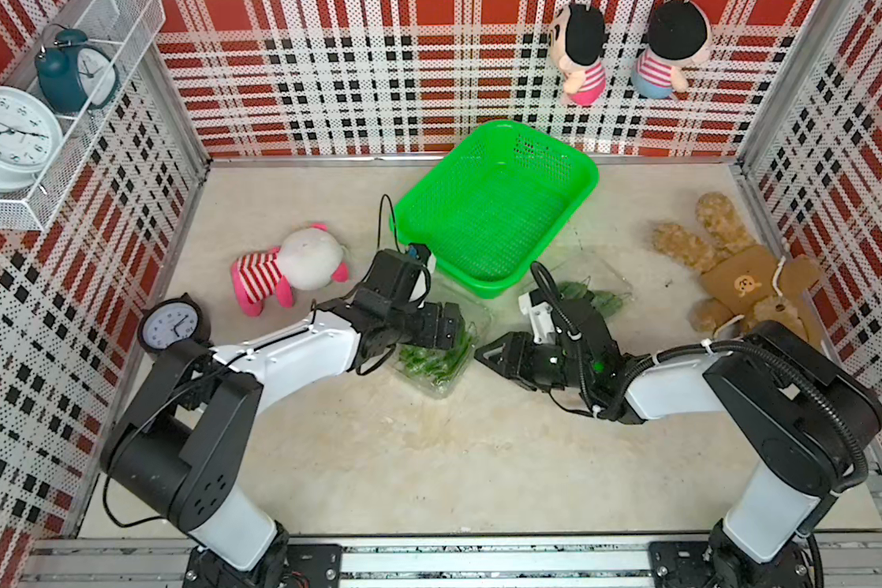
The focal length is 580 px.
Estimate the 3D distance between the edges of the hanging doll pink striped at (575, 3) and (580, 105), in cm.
17.1
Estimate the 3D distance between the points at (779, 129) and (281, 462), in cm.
110.1
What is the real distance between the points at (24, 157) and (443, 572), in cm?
72.4
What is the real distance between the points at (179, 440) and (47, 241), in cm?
50.0
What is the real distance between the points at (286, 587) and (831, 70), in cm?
117.7
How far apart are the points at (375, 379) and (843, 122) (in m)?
0.895
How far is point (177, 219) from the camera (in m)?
1.208
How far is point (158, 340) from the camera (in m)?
0.948
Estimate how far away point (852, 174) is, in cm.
96.3
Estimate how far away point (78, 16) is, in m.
0.836
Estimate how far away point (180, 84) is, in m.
1.126
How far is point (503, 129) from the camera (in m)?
1.175
